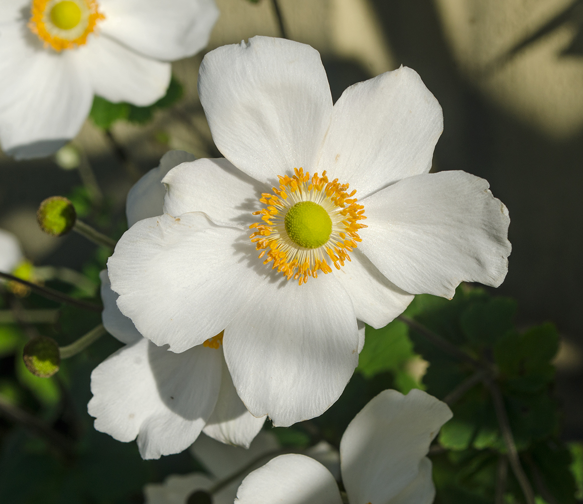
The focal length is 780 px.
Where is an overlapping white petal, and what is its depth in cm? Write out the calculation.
Position in the image: (292, 348)
Opposite edges: (266, 413), (322, 275)
Size in the image = √((322 - 266)² + (413 - 275)²) = 149 px
True size ≈ 2.7 cm
Distance from the camera = focal length × true size / size in the image = 780 × 2.7 / 149 = 14.1 cm
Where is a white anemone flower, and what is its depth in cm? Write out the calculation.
Position in the image: (303, 226)
Opposite edges: (154, 343), (440, 109)
Size in the image = √((440 - 154)² + (343 - 109)²) = 370 px
True size ≈ 6.6 cm
Distance from the camera = focal length × true size / size in the image = 780 × 6.6 / 370 = 13.9 cm
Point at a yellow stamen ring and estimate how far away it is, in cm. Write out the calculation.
Position in the image: (307, 225)
Opposite edges: (264, 261), (355, 190)
Size in the image = √((355 - 264)² + (261 - 190)²) = 115 px
True size ≈ 2.1 cm
Distance from the camera = focal length × true size / size in the image = 780 × 2.1 / 115 = 14.2 cm
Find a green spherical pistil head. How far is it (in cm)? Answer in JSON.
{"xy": [308, 224], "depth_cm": 14.4}
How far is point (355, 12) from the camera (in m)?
0.207
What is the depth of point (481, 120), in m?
0.213
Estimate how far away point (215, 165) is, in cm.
14.2
